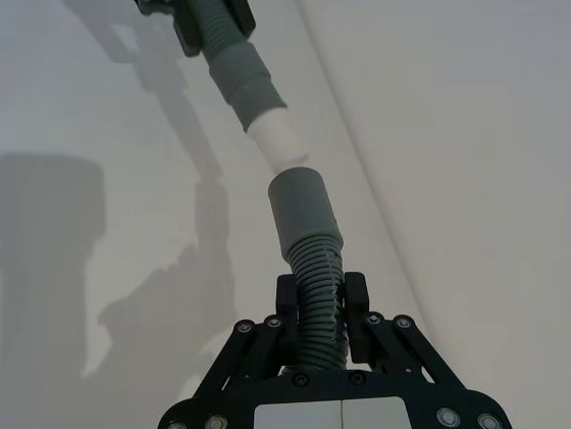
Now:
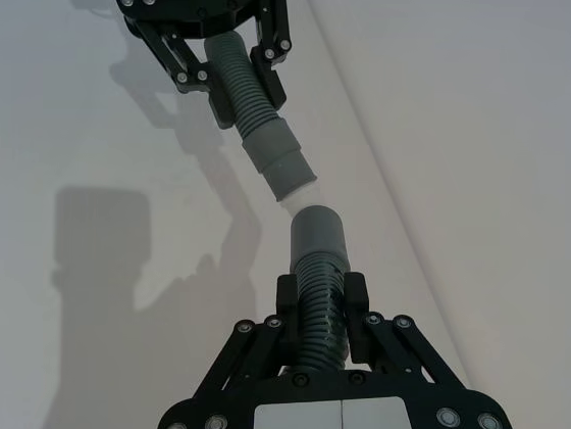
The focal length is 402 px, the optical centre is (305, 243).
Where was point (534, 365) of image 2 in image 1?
[487, 313]
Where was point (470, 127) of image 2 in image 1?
[435, 82]
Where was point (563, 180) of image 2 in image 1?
[521, 136]
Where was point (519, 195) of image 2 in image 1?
[479, 151]
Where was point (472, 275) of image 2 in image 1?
[433, 229]
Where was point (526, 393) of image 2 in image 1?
[478, 340]
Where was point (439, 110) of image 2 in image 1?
[406, 65]
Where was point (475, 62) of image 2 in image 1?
[442, 16]
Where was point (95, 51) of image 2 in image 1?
out of view
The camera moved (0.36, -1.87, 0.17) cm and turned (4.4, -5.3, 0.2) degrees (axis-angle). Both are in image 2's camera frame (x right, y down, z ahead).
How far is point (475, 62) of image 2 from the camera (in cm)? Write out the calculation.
In image 1: (442, 16)
Lens distortion: small
Without the rotation = (442, 16) rotated by (-4.4, 5.3, -0.2) degrees = (478, 47)
Shift in y = 47 - 62 = -15 px
Pixels from centre = 47 - 243 = -196 px
Depth = (focal length * move down - pixels from centre * move ahead) / shift = (402 * (-1.87) - (-196) * 0.17) / (-15) = (-751.74 - (-33.32)) / (-15) = -718.42 / (-15) = 47.9 cm
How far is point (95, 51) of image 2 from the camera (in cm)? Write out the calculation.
In image 1: out of view, so can't triangulate
Estimated depth: about 30.9 cm
